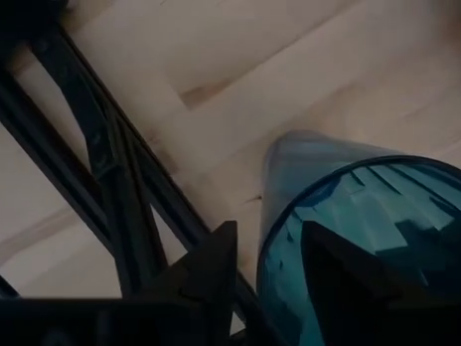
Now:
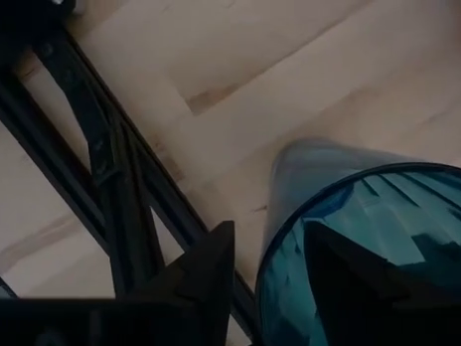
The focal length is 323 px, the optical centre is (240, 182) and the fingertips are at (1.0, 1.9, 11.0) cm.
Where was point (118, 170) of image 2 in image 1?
[117, 164]
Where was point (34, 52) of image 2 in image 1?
[28, 47]
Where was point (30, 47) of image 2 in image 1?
[24, 42]
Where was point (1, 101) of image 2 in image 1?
out of view
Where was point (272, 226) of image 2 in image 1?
[268, 216]
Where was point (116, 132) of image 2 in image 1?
[113, 127]
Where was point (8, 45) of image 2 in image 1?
[2, 40]
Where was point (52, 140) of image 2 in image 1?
[47, 135]
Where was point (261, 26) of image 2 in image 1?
[252, 24]
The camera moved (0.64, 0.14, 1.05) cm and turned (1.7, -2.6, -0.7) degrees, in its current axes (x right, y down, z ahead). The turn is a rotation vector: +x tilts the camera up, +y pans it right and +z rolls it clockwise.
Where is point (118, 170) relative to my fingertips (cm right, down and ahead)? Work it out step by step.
In image 1: (117, 164)
Lens distortion: small
Without the rotation = (117, 164) rotated by (-1.7, 2.6, 0.7) degrees = (134, 172)
Shift in x = 134 - 118 = 16 px
Pixels from centre = 134 - 240 = -106 px
Depth = (focal length * move right - pixels from centre * move ahead) / shift = (323 * 0.64 - (-106) * 1.05) / 16 = (206.72 - (-111.3)) / 16 = 318.02 / 16 = 19.9 cm
Right of the camera = (x - centre x) * depth / focal length = (118 - 240) * 19.9 / 323 = -7.5 cm
Down from the camera = (y - centre y) * depth / focal length = (170 - 182) * 19.9 / 323 = -0.7 cm
From the fingertips = (right, down, depth) - fingertips = (-7.5, -0.7, 19.9) - (1.0, 1.9, 11.0) = (-8.5, -2.6, 8.9) cm
Between the fingers? no
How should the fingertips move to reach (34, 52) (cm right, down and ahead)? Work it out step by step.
In image 1: (28, 47)
Lens distortion: small
Without the rotation = (28, 47) rotated by (-1.7, 2.6, 0.7) degrees = (52, 59)
Shift in x = 52 - 34 = 18 px
Pixels from centre = 52 - 240 = -188 px
Depth = (focal length * move right - pixels from centre * move ahead) / shift = (323 * 0.64 - (-188) * 1.05) / 18 = (206.72 - (-197.4)) / 18 = 404.12 / 18 = 22.5 cm
Right of the camera ≈ -14.6 cm
Down from the camera ≈ -9.1 cm
From the fingertips = (right, down, depth) - fingertips = (-14.6, -9.1, 22.5) - (1.0, 1.9, 11.0) = (-15.6, -11.0, 11.5) cm
Between the fingers? no
